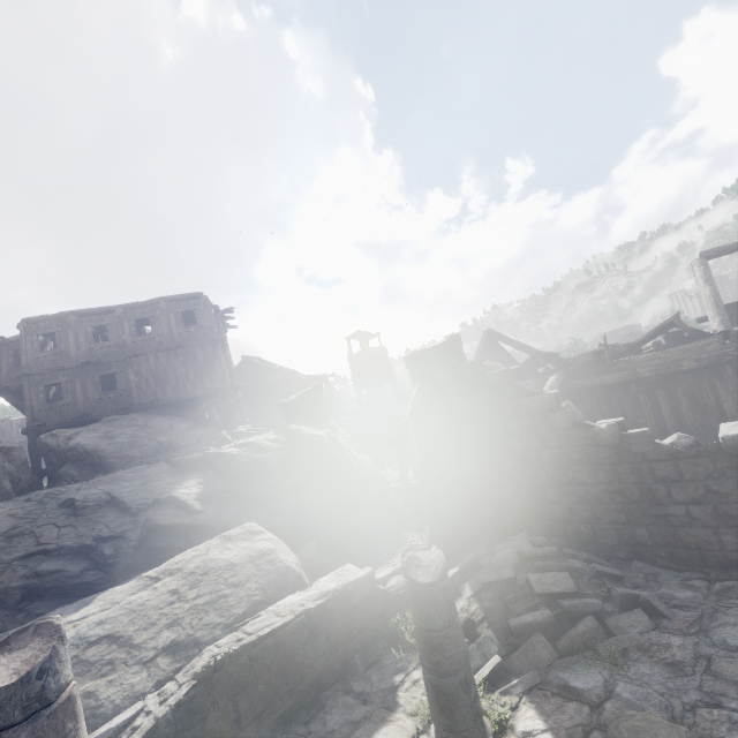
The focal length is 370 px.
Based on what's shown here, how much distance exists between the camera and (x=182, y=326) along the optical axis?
20.8m

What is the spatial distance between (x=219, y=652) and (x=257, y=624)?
2.46ft

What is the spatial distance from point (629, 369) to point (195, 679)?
13.9 meters

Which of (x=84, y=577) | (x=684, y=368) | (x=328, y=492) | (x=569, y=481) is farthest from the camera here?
(x=328, y=492)

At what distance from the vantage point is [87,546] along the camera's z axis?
1053cm

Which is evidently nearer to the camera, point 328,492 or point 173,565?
point 173,565

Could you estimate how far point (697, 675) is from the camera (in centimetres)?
464

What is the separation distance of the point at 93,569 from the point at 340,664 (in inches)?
329

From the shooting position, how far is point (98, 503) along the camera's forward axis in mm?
11719

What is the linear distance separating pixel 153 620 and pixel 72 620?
1.76 m

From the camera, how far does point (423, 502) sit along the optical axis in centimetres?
1688

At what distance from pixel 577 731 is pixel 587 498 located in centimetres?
453

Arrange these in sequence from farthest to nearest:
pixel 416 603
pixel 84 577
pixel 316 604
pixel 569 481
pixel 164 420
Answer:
pixel 164 420 → pixel 84 577 → pixel 569 481 → pixel 316 604 → pixel 416 603

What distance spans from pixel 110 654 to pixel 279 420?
3012 centimetres

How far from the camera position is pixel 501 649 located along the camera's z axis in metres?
5.63

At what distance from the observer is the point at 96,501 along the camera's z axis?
1173 cm

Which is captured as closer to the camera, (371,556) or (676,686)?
(676,686)

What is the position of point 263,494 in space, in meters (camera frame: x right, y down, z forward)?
(-3.88, 4.60, 13.57)

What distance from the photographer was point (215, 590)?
7.88 meters

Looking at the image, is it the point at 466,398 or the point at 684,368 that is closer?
the point at 466,398

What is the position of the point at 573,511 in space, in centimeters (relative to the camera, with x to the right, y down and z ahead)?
(452, 315, 816)

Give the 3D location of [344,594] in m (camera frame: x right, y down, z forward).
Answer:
(-0.44, 4.01, 6.57)

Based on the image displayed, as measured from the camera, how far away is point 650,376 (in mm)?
11922
